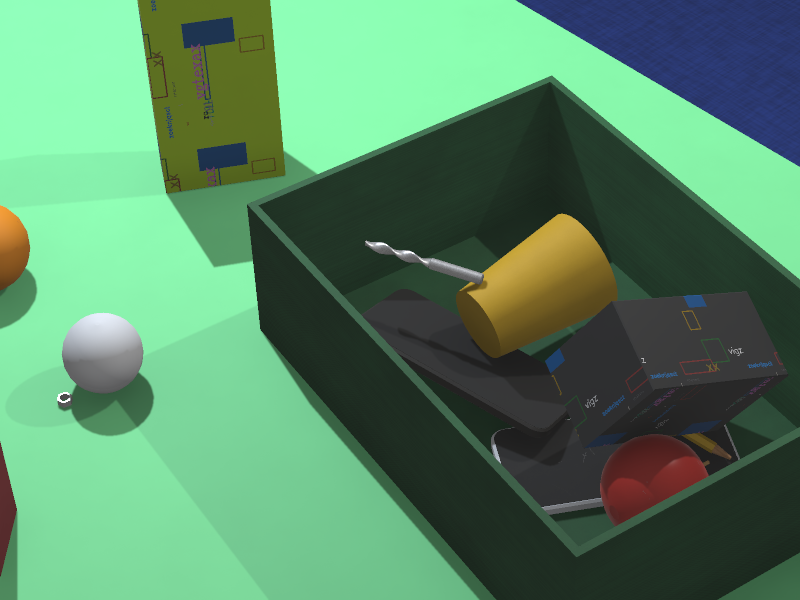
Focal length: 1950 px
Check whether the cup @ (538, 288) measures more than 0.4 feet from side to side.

no

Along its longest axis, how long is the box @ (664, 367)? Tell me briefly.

About 0.5 feet, I think.

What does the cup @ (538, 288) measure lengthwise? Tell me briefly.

It's about 0.4 feet long.

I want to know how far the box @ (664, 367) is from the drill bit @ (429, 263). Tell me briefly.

0.7 feet or so.

